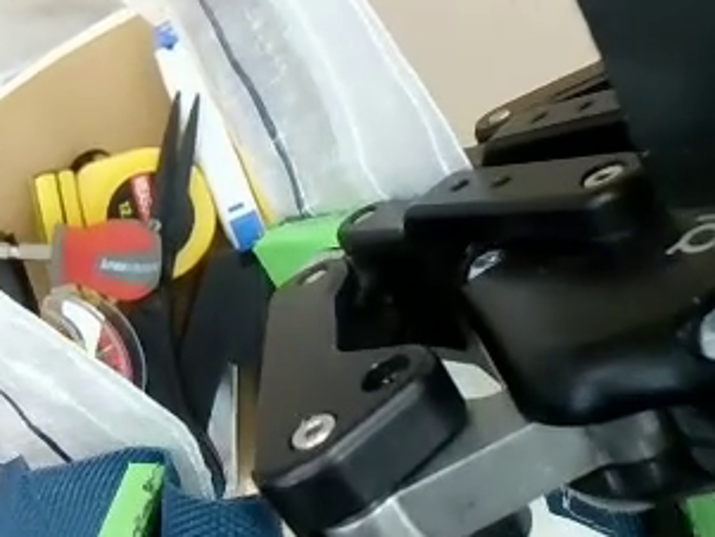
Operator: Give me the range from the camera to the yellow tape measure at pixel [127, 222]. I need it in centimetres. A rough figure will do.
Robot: 37 cm.
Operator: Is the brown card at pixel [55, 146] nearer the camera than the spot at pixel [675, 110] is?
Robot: No.
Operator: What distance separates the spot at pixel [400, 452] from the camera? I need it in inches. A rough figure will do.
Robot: 3 in.
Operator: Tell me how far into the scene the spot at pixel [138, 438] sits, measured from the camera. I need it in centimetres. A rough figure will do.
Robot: 17 cm.
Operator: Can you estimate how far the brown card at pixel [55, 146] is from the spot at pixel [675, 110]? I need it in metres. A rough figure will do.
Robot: 0.35 m.
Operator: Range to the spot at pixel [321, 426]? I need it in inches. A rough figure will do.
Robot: 4 in.
